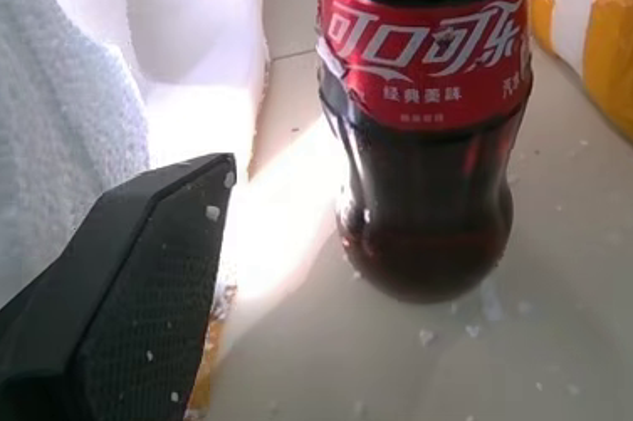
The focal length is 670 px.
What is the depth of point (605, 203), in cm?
24.3
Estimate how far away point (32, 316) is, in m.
0.061
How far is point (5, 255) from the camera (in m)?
0.100
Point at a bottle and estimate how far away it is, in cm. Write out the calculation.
Location: (425, 67)
Edges: (317, 11), (527, 9)
Span in pixels = sqrt((527 - 317)^2 + (11 - 9)^2) = 210 px
Actual span ≈ 5.2 cm
Distance from the camera = focal length * actual span / span in pixels = 670 * 5.2 / 210 = 16.6 cm
